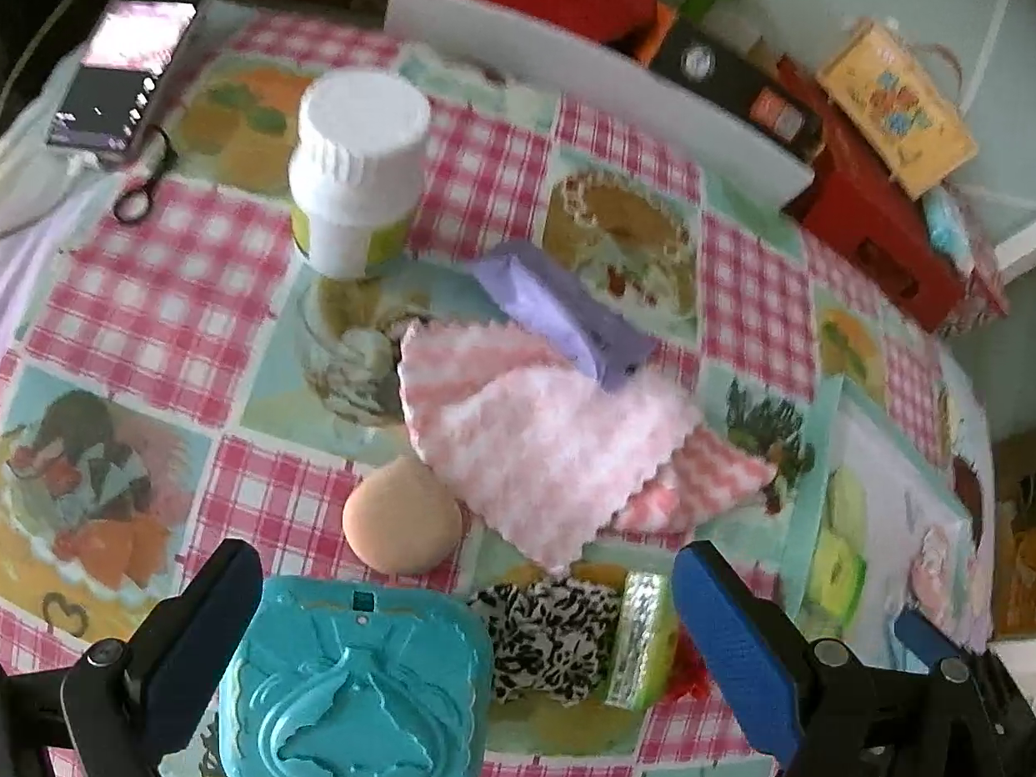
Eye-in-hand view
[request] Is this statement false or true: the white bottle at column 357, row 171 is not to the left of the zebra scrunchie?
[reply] false
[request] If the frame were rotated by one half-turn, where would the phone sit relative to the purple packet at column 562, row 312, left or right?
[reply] right
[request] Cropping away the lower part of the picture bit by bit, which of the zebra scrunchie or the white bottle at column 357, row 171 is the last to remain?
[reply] the white bottle
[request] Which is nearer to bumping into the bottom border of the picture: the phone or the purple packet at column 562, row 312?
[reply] the purple packet
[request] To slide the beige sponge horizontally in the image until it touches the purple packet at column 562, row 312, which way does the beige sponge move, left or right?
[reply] right
